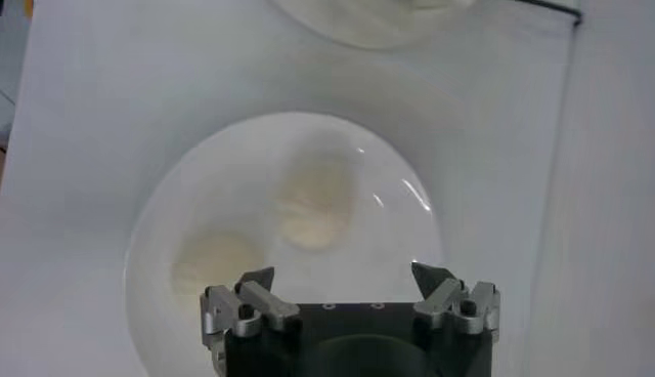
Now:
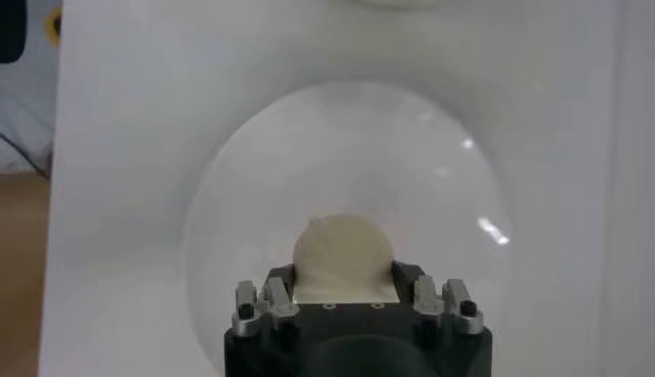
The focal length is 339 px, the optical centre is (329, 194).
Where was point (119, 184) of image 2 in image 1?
[71, 187]
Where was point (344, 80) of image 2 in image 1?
[304, 108]
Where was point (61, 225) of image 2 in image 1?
[7, 222]
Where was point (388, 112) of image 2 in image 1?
[341, 144]
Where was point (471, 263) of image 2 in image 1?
[406, 290]
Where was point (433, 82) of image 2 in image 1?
[389, 118]
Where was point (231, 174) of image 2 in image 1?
[183, 189]
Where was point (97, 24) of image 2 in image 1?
[66, 30]
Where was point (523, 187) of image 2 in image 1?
[464, 224]
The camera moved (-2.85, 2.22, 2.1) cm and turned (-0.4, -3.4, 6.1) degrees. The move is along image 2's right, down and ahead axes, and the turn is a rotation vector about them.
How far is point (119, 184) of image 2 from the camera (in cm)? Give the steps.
In image 1: (71, 187)
Lens distortion: small
With the camera's turn undone = (71, 187) rotated by (0.4, 3.4, -6.1) degrees = (102, 210)
Disparity in y = 210 - 184 = 26 px
Pixels from centre = 210 - 194 = 16 px
Depth = (focal length * move down - pixels from centre * move ahead) / disparity = (339 * 2.22 - 16 * 2.1) / 26 = (752.58 - 33.6) / 26 = 718.98 / 26 = 27.7 cm
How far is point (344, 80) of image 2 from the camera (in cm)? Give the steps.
In image 1: (304, 108)
Lens distortion: small
With the camera's turn undone = (304, 108) rotated by (0.4, 3.4, -6.1) degrees = (315, 108)
Disparity in x = 315 - 344 = -29 px
Pixels from centre = 315 - 329 = -14 px
Depth = (focal length * move right - pixels from centre * move ahead) / disparity = (339 * (-2.85) - (-14) * 2.1) / (-29) = (-966.15 - (-29.4)) / (-29) = -936.75 / (-29) = 32.3 cm
